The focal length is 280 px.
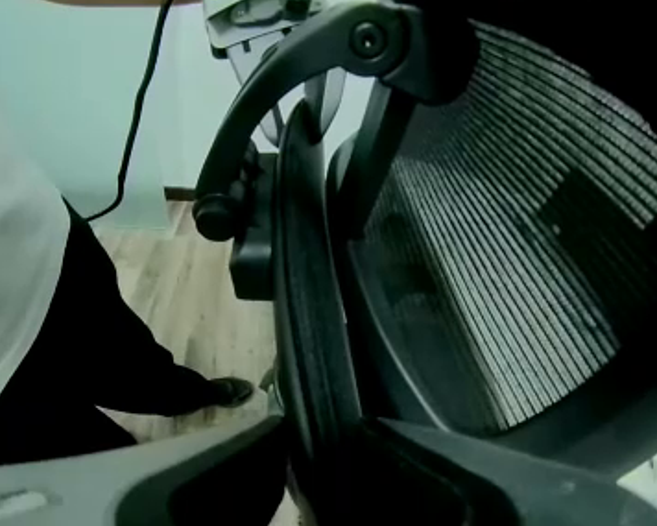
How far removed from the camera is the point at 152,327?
112.7cm

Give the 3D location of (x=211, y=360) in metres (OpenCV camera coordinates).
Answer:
(-0.509, 0.422, 1.108)

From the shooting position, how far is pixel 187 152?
1.587 metres

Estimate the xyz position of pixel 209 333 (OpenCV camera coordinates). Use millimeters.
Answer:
(-547, 319, 1191)

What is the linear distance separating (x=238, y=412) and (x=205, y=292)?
2.037ft

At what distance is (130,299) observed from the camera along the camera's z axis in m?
1.187

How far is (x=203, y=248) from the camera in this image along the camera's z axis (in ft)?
5.026

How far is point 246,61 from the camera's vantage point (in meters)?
0.208

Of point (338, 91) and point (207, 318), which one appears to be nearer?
point (338, 91)

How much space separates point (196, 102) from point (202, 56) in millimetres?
261

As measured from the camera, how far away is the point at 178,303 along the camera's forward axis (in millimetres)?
1247

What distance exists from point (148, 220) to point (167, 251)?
266 mm

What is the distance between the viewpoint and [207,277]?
1.400m

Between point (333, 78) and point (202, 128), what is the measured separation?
1.599 metres

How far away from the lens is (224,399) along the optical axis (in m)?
0.975

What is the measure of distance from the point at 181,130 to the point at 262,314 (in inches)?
47.87

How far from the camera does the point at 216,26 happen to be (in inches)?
7.39

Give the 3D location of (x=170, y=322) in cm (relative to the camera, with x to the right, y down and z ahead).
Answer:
(-73.6, 27.0, 117.3)

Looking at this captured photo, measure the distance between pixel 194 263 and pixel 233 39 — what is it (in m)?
1.422

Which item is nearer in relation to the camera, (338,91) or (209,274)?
(338,91)
